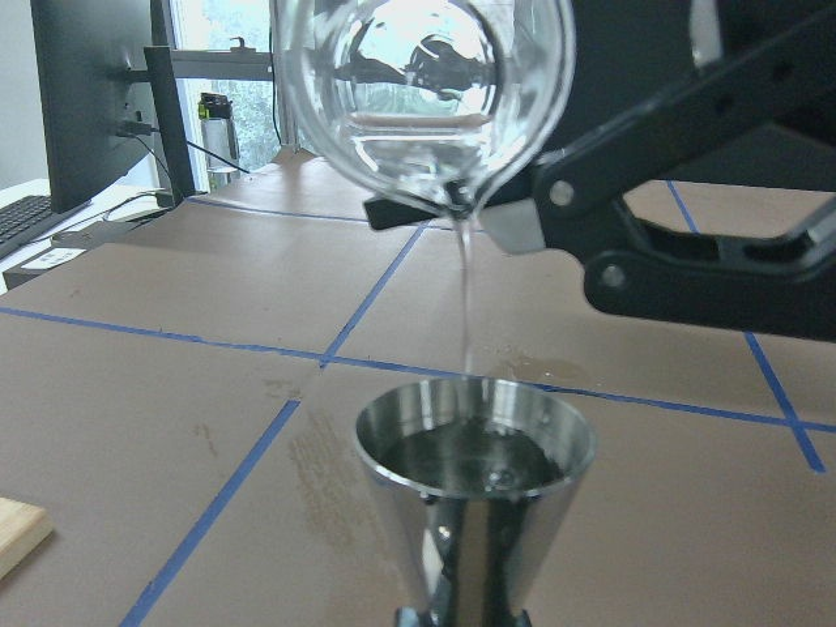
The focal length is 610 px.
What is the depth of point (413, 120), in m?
0.123
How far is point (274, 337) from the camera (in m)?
0.600
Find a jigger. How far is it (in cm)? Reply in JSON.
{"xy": [477, 463], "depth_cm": 15.5}
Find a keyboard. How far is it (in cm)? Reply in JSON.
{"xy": [28, 218], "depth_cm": 116.8}
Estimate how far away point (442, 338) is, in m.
0.602
